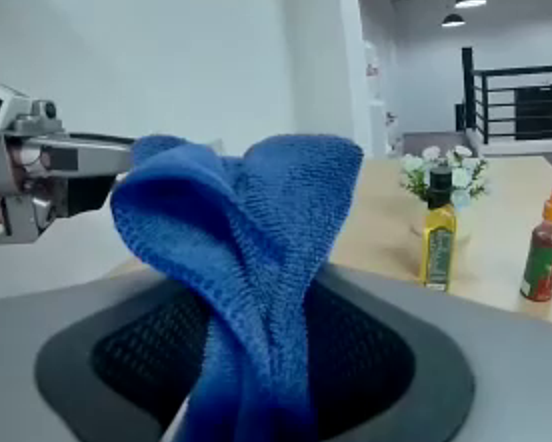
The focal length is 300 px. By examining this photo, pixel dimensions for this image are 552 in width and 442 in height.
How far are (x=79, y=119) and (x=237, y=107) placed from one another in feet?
1.86

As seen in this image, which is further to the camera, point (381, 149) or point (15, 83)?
point (381, 149)

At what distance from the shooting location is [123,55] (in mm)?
530

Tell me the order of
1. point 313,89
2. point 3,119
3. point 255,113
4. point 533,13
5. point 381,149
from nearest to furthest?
point 3,119 < point 255,113 < point 313,89 < point 381,149 < point 533,13

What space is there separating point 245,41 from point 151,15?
1.439 ft

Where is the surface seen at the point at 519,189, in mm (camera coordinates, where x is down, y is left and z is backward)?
(-42, -659, -719)

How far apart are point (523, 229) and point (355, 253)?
1.204 ft

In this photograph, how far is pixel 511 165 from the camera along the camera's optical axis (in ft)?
2.89

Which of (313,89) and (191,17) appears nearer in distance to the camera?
(191,17)

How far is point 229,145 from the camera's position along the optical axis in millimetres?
922

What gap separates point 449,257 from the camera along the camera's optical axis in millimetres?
445

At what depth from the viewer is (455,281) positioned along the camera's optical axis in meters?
0.50

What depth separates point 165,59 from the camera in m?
0.63

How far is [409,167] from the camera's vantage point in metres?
0.57

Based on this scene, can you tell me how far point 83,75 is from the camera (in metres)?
0.46

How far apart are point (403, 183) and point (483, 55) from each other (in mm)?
6324

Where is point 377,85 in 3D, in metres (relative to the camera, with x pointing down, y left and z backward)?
(-0.969, -0.775, -2.035)

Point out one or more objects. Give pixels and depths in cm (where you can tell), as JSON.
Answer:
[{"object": "yellow bottle", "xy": [435, 251], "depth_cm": 44.9}, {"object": "brown bottle", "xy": [543, 255]}, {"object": "blue cloth", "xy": [243, 281]}]
